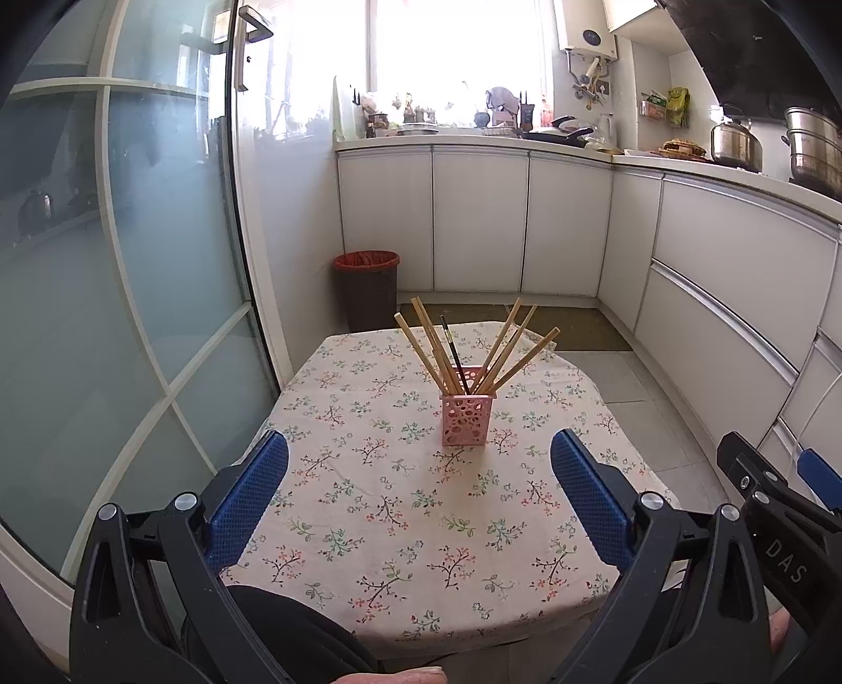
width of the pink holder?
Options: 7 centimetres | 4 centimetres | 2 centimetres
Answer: 7 centimetres
